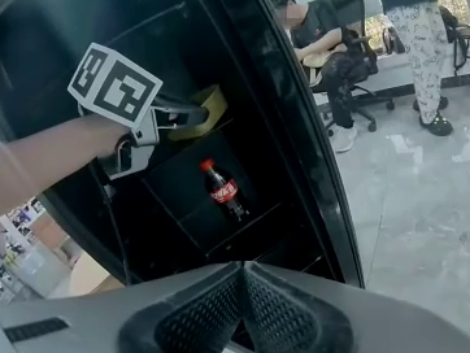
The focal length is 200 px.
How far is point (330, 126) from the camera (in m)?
1.50
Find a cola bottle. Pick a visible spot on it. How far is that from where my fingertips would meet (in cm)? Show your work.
Where the fingertips would meet: at (234, 262), depth ≈ 10.7 cm
Cola bottle: at (220, 183), depth ≈ 41.0 cm
Ahead = object depth − fingertip depth = 41.0 − 10.7 = 30.3 cm
Right of the fingertips ≈ -4.9 cm
Down from the fingertips ≈ -2.5 cm
Distance = √(ahead² + right² + down²) = √(30.3² + (-4.9)² + (-2.5)²) = 30.8 cm
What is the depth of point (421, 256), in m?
0.53
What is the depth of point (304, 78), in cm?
23.0
